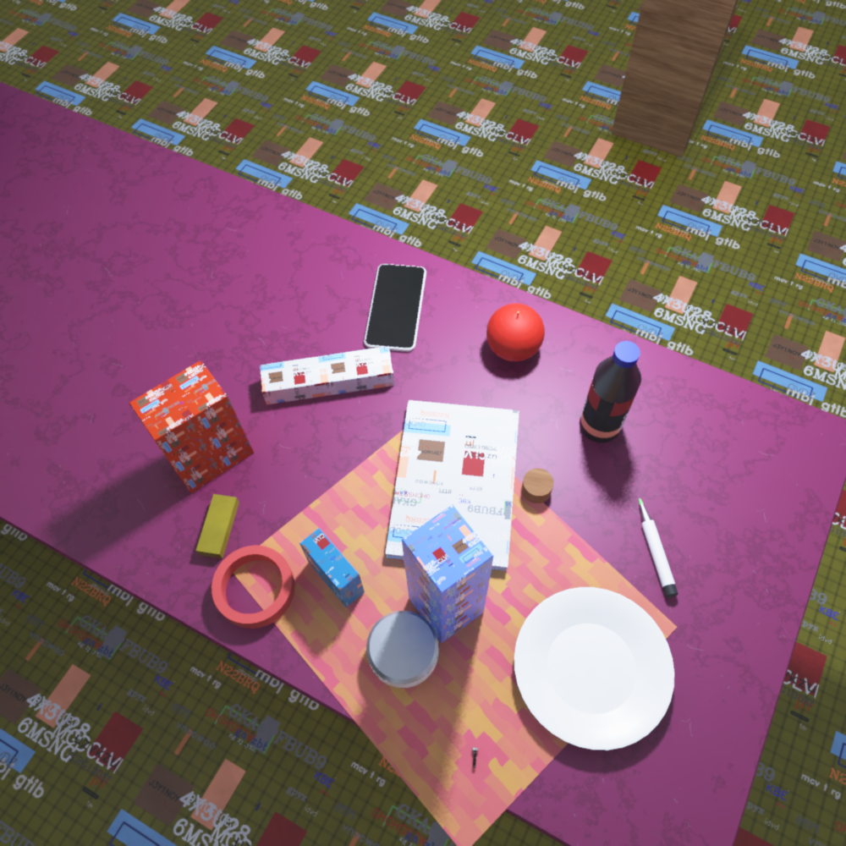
1. Estimate the distance between the camera and the cylinder at 537,486.
a: 319.9 cm
b: 102.5 cm
c: 181.1 cm
b
2. Is it the box at 447,572 or the point at 440,248 that's closer to the camera?
a: the point at 440,248
b: the box at 447,572
b
3. Let me know whether the marker at 657,553 is farther from the camera than 200 cm.
a: No
b: Yes
a
4. Would the point at 831,452 be more than 50 cm from the camera in this shot?
a: No
b: Yes
b
5. How far does the camera sit from the can at 403,649?
a: 65.0 cm
b: 91.9 cm
b
6. between the point at 562,309 and the point at 428,47 which is further from camera
a: the point at 562,309
b: the point at 428,47
b
